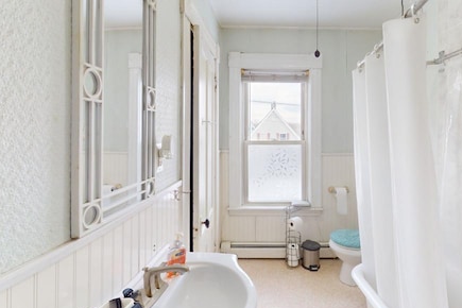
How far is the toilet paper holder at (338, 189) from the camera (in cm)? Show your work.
Edge pixels: (327, 190), (349, 189)
Actual size ≈ 23.7 cm
Size in pixels = √((349 - 327)² + (190 - 189)²) = 22 px
Focal length ≈ 340 px
Depth = focal length × actual size / size in pixels = 340 × 23.7 / 22 = 366.3 cm
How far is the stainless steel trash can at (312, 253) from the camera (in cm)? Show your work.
Edge pixels: (311, 240), (309, 270)
Actual size ≈ 30.9 cm
Size in pixels = √((311 - 309)² + (270 - 240)²) = 30 px
Depth = focal length × actual size / size in pixels = 340 × 30.9 / 30 = 350.2 cm
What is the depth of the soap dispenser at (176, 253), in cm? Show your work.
Edge pixels: (180, 233), (170, 279)
Actual size ≈ 18.4 cm
Size in pixels = √((180 - 170)² + (279 - 233)²) = 47 px
Depth = focal length × actual size / size in pixels = 340 × 18.4 / 47 = 133.1 cm
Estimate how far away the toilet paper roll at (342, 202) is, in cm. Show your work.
Edge pixels: (341, 186), (342, 215)
Actual size ≈ 29.3 cm
Size in pixels = √((342 - 341)² + (215 - 186)²) = 29 px
Depth = focal length × actual size / size in pixels = 340 × 29.3 / 29 = 343.5 cm
